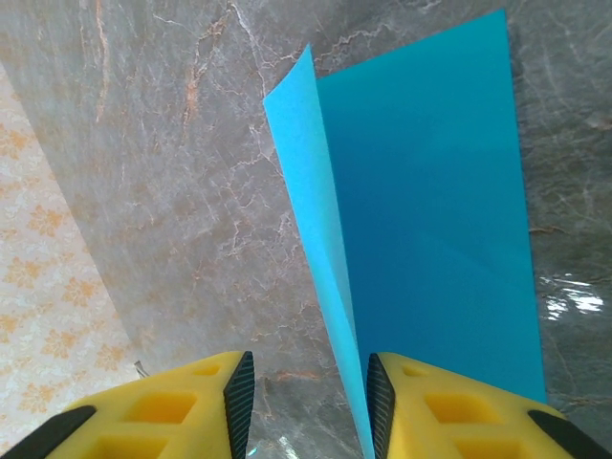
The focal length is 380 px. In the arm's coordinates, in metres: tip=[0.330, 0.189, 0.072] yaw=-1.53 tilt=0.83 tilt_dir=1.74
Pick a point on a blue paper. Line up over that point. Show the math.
Blue paper: at (430, 191)
Going straight down, the gripper lands at: (423, 279)
Error right in the image ~ -0.003 m
Error up in the image ~ 0.030 m
Image right, in the arm's axes = (cos(yaw), sin(yaw)) = (cos(-1.53), sin(-1.53)) = (0.041, -0.999)
Image up, in the arm's axes = (-sin(yaw), cos(yaw)) = (0.999, 0.041)
Move = error right * image right + error up * image up = -0.003 * (0.041, -0.999) + 0.030 * (0.999, 0.041) = (0.030, 0.004) m
New position = tip + move = (0.330, 0.189) + (0.030, 0.004) = (0.360, 0.193) m
Distance to move = sqrt(0.030**2 + 0.004**2) = 0.030 m
Lined up to begin with (within 0.02 m)? 0.030 >= 0.02, so no
